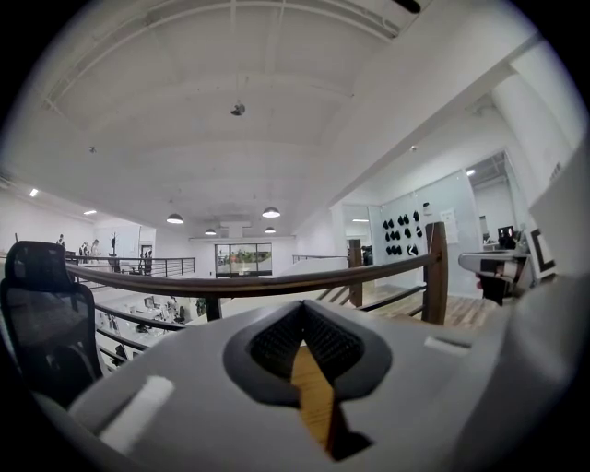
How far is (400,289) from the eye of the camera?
2.911 m

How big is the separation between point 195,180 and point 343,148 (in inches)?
158.69

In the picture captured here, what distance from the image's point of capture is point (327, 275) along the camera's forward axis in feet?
2.004

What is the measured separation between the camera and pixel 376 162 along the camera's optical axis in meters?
1.470

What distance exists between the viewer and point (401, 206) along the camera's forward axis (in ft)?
10.043

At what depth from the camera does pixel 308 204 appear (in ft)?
13.543

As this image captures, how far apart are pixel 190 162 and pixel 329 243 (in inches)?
163.97

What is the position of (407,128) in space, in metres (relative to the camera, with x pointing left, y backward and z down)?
(-1.079, -0.943, -1.043)

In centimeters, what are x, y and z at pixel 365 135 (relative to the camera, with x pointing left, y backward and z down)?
(-92.9, -154.1, -134.4)

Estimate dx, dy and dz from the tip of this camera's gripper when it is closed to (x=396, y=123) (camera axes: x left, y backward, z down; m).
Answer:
(-1.043, -0.922, -1.233)

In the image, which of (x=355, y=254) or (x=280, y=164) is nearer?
(x=355, y=254)

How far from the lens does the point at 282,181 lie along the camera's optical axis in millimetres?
4197

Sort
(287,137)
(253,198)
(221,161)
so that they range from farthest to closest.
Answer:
(253,198) → (221,161) → (287,137)

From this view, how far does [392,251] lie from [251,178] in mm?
4583

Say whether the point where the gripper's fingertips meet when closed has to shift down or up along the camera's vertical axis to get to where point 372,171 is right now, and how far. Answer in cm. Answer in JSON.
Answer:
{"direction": "up", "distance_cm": 92.3}

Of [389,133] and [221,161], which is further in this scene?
[221,161]

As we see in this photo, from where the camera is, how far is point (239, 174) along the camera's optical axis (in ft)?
11.868

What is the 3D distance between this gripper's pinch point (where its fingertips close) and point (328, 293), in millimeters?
2232

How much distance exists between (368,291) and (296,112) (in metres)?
4.315

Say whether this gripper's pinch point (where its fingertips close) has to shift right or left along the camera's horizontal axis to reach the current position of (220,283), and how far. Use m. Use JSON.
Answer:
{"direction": "left", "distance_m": 0.319}

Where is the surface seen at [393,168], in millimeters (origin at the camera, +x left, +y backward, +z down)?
(-2452, -2932, -1697)

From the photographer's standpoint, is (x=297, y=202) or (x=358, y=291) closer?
(x=358, y=291)

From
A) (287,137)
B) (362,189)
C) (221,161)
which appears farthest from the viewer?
(362,189)

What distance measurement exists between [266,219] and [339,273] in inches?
221.09

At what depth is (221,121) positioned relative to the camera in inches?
76.36

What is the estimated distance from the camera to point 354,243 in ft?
7.310

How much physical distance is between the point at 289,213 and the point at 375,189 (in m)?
3.558
